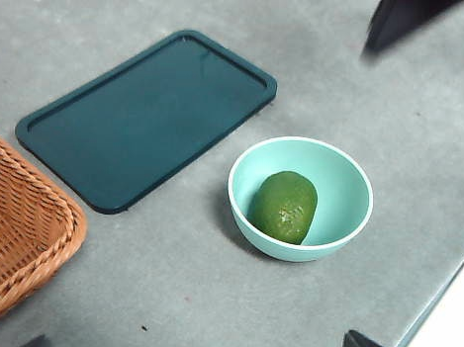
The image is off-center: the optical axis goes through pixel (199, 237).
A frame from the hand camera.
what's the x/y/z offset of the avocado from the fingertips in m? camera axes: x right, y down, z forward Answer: 0.069, -0.055, 0.253
